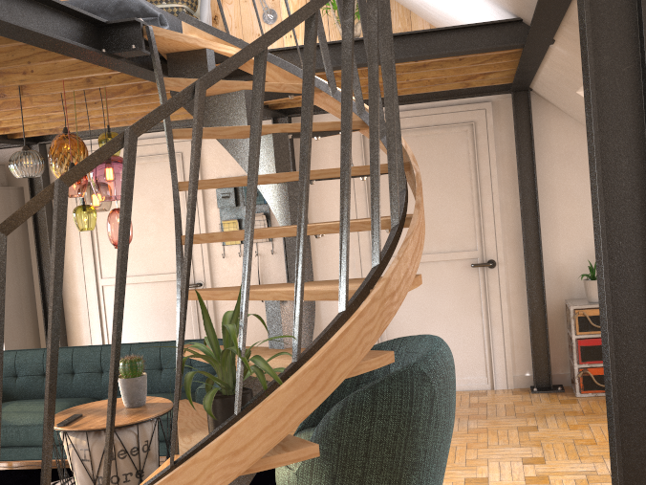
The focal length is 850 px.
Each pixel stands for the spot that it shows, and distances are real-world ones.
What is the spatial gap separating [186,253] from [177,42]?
1.63 meters

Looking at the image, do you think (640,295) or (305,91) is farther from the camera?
(305,91)

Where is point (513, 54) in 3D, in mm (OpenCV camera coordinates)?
(1130, -1116, 5025)

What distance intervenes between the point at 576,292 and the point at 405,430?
11.5 ft

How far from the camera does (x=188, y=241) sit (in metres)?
2.58

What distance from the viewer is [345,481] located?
3685 millimetres

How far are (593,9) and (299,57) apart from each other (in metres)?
2.51

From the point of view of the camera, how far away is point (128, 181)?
100 inches

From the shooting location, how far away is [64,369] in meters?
5.95

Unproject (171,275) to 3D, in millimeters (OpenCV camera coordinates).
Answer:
(-1305, 280, 7293)

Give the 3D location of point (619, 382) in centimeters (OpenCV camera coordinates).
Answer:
(72, 34, 206)

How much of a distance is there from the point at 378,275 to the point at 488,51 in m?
1.96

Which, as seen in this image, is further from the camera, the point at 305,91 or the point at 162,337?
the point at 162,337

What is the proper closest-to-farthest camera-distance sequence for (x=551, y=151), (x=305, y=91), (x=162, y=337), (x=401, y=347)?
1. (x=305, y=91)
2. (x=401, y=347)
3. (x=551, y=151)
4. (x=162, y=337)

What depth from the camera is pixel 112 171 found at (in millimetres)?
4598

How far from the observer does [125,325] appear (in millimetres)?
7414

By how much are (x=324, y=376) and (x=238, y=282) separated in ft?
14.9

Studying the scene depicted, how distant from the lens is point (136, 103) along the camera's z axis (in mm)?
5481

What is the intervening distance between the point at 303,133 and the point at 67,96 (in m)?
2.83

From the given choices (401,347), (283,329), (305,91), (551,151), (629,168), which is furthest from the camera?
(551,151)

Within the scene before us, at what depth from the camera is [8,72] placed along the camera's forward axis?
4.27 meters

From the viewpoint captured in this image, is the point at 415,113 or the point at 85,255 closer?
the point at 415,113

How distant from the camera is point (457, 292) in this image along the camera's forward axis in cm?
686
